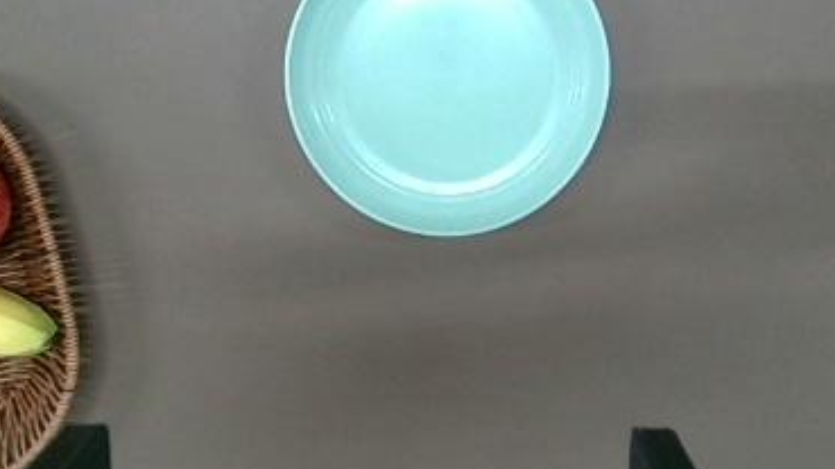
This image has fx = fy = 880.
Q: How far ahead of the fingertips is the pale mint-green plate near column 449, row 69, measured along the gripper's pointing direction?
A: Approx. 0.395 m.
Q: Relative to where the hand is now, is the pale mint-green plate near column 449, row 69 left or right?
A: Right!
